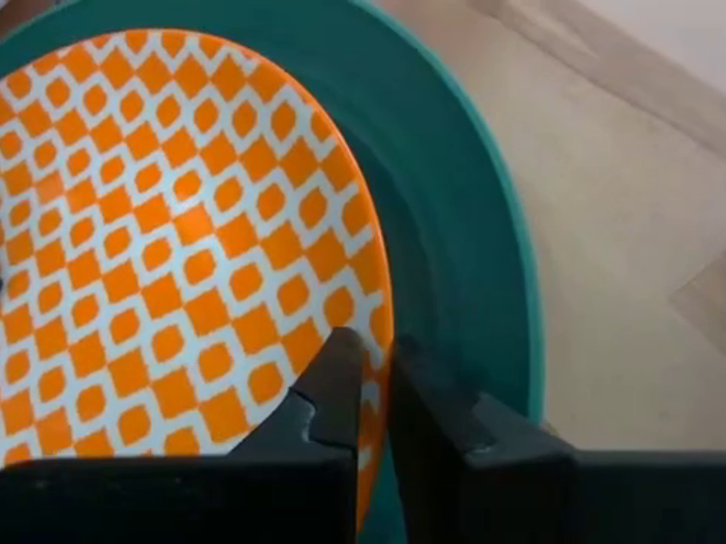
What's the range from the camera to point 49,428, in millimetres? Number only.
140
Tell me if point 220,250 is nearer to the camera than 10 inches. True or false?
True
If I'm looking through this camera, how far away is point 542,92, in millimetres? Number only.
158
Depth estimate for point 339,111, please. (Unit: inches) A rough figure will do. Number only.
6
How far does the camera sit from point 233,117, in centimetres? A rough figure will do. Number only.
14
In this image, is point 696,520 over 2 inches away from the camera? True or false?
False
